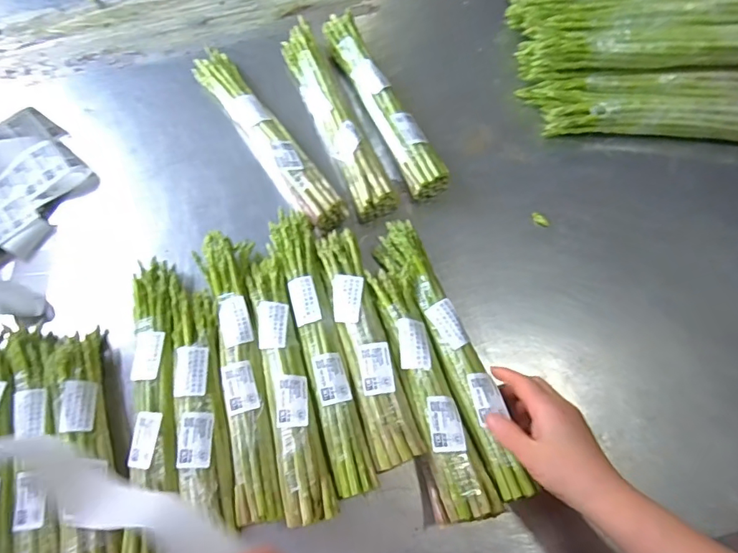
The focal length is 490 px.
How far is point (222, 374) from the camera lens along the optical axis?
1.578 feet

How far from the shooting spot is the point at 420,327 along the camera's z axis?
0.495m

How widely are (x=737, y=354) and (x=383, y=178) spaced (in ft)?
1.340

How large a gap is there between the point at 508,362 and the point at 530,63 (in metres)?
0.375

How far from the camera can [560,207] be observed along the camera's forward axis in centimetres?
59.2

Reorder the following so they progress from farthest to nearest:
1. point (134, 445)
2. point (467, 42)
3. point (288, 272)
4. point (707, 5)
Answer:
point (467, 42) > point (707, 5) > point (288, 272) > point (134, 445)

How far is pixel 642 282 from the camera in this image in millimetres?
556

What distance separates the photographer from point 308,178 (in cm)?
55.2

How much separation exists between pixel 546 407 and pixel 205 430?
0.310m

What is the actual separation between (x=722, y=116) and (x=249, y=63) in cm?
58.7

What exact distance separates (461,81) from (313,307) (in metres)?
0.383

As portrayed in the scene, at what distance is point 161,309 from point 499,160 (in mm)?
437

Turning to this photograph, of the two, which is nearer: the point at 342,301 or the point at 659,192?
the point at 342,301

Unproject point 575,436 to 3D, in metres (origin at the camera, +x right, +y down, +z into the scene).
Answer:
(0.165, 0.129, 0.404)

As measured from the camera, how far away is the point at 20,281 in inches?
20.93

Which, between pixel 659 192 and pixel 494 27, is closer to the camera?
pixel 659 192

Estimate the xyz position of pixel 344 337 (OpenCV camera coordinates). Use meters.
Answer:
(-0.026, 0.064, 0.501)

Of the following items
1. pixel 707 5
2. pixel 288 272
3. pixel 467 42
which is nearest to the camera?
pixel 288 272

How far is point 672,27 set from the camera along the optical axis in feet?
1.927

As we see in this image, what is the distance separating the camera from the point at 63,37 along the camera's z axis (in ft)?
2.262

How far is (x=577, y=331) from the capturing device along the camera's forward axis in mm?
550

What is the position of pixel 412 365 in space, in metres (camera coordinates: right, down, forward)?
(0.042, 0.087, 0.481)

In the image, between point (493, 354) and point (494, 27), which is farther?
point (494, 27)
